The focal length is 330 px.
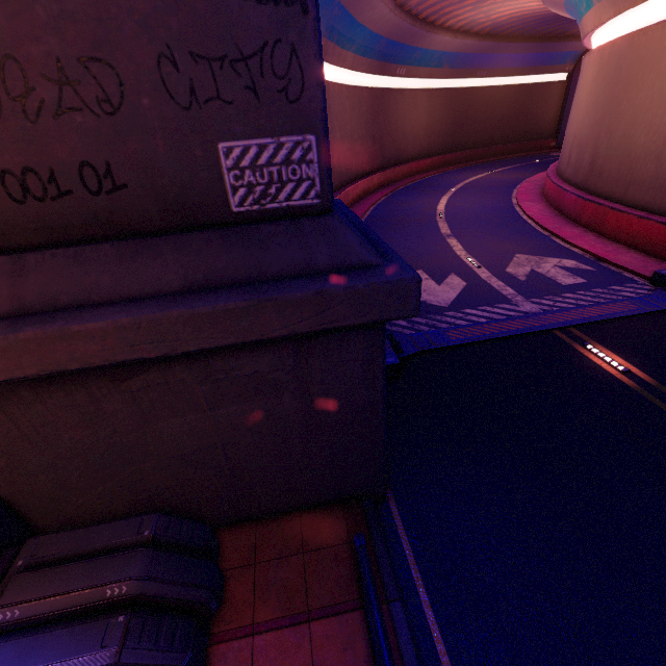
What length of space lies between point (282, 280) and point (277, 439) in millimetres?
2303

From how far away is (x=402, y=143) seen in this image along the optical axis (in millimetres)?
33531

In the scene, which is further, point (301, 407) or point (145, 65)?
point (301, 407)

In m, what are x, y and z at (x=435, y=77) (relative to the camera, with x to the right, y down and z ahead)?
(10.37, -25.84, 33.69)

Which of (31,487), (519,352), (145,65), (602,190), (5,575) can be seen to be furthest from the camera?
(602,190)

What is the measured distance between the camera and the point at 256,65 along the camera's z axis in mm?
2791

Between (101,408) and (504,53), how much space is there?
49.6 metres

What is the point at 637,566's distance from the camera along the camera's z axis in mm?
4562

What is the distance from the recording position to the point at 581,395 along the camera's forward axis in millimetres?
7281

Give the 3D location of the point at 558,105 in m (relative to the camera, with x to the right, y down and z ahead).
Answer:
(29.26, -29.53, 43.25)

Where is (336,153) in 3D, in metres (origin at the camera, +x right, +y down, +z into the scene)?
(0.25, -12.47, 23.14)

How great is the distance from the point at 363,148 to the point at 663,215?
21103mm

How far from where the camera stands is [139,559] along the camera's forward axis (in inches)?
143

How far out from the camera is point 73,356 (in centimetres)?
309

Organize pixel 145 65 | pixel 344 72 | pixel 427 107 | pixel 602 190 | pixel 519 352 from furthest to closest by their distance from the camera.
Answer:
pixel 427 107 → pixel 344 72 → pixel 602 190 → pixel 519 352 → pixel 145 65

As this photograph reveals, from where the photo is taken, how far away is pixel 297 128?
307 centimetres

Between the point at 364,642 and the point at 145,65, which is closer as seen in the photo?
the point at 145,65

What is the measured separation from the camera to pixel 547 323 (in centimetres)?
966

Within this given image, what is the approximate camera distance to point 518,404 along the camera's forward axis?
7223 mm

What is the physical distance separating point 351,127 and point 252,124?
85.5 feet

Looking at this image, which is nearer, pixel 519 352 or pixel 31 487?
pixel 31 487

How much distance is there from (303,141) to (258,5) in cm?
97

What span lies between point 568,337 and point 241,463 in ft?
29.8
